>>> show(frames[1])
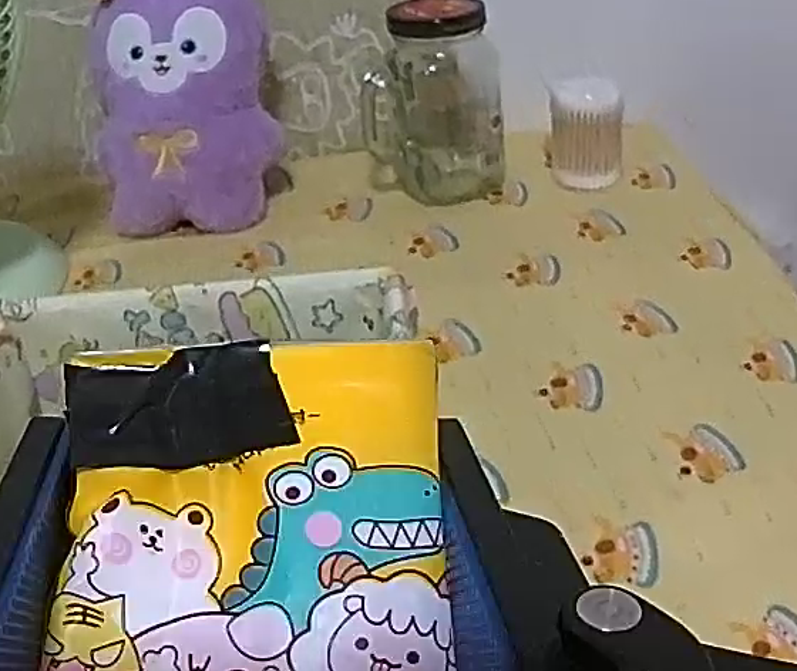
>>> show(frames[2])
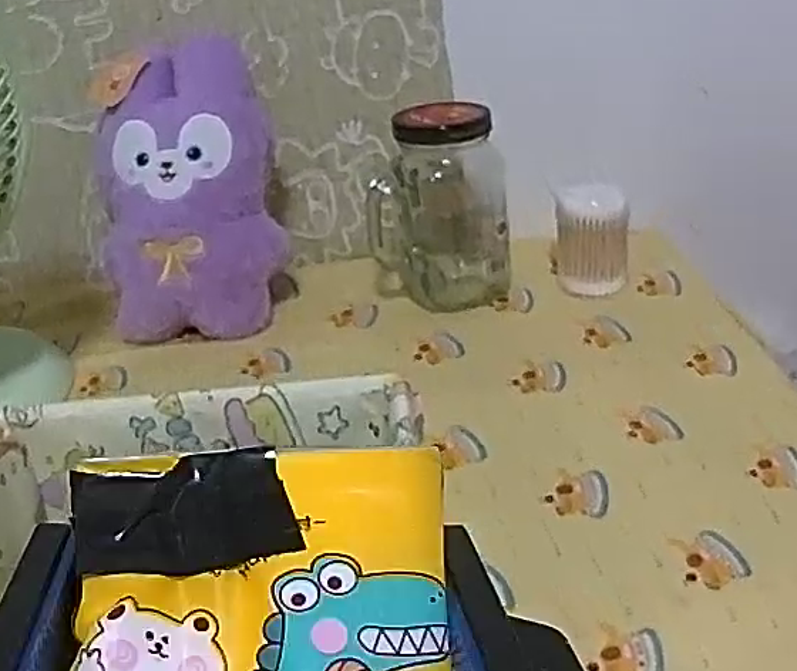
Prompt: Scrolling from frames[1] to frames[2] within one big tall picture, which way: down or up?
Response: Up.

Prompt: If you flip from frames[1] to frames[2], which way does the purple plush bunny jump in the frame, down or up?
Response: Down.

